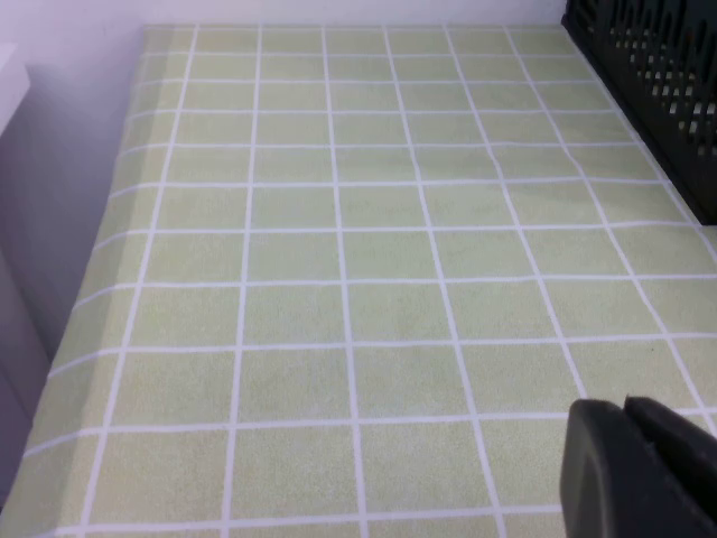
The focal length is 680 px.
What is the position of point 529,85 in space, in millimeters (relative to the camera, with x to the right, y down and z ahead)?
(114, -129, 466)

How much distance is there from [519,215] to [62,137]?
39.9 cm

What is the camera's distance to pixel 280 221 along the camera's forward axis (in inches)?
13.93

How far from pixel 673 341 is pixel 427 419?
0.118 metres

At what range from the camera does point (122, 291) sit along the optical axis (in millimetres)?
313

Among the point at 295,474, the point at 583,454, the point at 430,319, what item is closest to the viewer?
the point at 583,454

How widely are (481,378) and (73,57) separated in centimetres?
42.1

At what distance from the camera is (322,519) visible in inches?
9.14

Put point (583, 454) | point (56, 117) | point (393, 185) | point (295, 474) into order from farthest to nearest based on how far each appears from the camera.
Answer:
1. point (56, 117)
2. point (393, 185)
3. point (295, 474)
4. point (583, 454)

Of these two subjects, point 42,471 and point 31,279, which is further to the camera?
point 31,279

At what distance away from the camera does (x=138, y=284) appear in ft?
1.038

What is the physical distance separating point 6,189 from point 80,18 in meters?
0.176

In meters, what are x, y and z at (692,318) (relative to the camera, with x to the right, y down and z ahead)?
(0.148, 0.020, 0.307)

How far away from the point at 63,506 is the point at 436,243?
200 mm

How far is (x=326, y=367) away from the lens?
11.10 inches

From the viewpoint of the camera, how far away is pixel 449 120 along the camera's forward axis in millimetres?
431

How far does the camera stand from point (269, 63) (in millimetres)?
481

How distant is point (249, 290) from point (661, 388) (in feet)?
0.595

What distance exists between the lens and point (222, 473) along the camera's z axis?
0.244 meters

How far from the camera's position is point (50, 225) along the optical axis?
2.049 ft

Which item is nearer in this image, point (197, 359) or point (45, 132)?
point (197, 359)

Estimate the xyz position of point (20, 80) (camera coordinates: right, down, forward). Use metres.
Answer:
(-0.256, -0.146, 0.515)

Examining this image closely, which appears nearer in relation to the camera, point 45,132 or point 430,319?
point 430,319
